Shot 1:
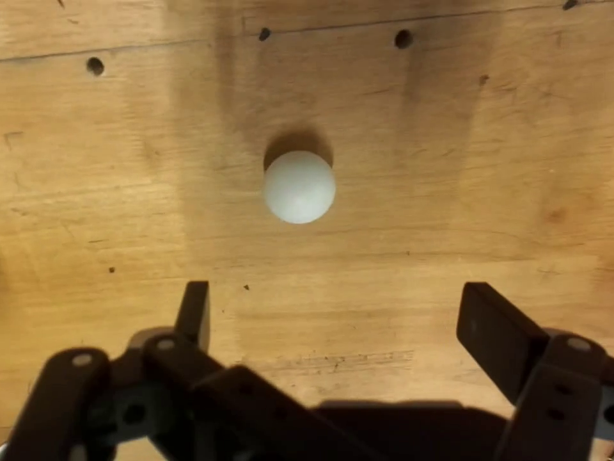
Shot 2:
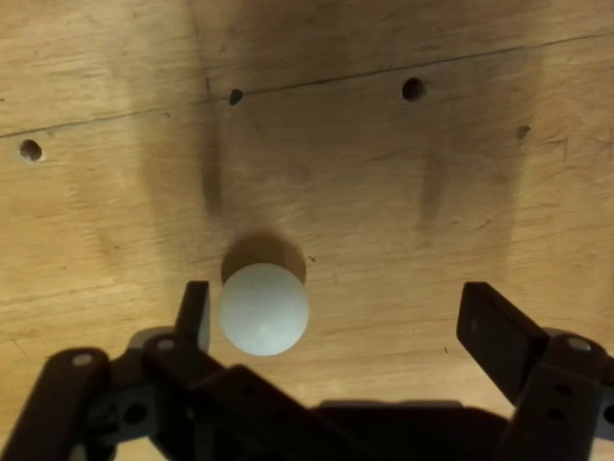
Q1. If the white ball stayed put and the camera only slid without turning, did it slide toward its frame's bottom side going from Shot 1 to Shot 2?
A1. no

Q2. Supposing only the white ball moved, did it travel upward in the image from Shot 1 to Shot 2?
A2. no

